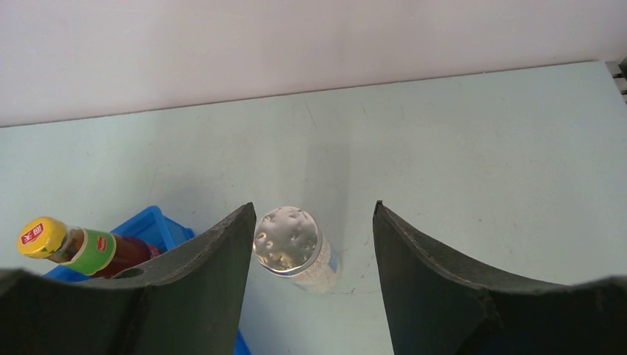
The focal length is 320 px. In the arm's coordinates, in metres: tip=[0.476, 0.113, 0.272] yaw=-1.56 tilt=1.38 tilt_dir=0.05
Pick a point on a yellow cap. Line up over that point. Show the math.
Yellow cap: at (42, 234)
Where the gripper would land: (359, 292)
Error right in the picture: about -0.234 m
Error up in the picture: about 0.023 m
Picture right, in the arm's axes = (cos(yaw), sin(yaw)) = (cos(-1.56), sin(-1.56)) = (0.011, -1.000)
Picture up, in the arm's axes = (-sin(yaw), cos(yaw)) = (1.000, 0.011)
Move = error right * picture right + error up * picture up = -0.234 * (0.011, -1.000) + 0.023 * (1.000, 0.011) = (0.020, 0.234) m
Goal = tip + move = (0.476, 0.113) + (0.020, 0.234) = (0.496, 0.347) m
Length of the move = sqrt(0.020^2 + 0.234^2) = 0.235 m
Lined up already (within 0.02 m)? 0.235 >= 0.02, so no
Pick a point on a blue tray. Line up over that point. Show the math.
Blue tray: at (151, 227)
Where the gripper would land: (359, 292)
Error right in the picture: about -0.242 m
Error up in the picture: about 0.073 m
Picture right, in the arm's axes = (cos(yaw), sin(yaw)) = (cos(-1.56), sin(-1.56)) = (0.011, -1.000)
Picture up, in the arm's axes = (-sin(yaw), cos(yaw)) = (1.000, 0.011)
Move = error right * picture right + error up * picture up = -0.242 * (0.011, -1.000) + 0.073 * (1.000, 0.011) = (0.070, 0.243) m
Goal = tip + move = (0.476, 0.113) + (0.070, 0.243) = (0.546, 0.356) m
Length of the move = sqrt(0.070^2 + 0.243^2) = 0.253 m
Lined up already (within 0.02 m)? 0.253 >= 0.02, so no
